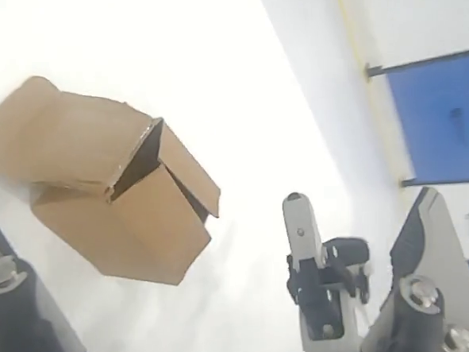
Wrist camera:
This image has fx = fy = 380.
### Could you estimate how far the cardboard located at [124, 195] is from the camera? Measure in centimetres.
21.7 cm

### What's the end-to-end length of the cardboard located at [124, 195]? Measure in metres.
0.164 m

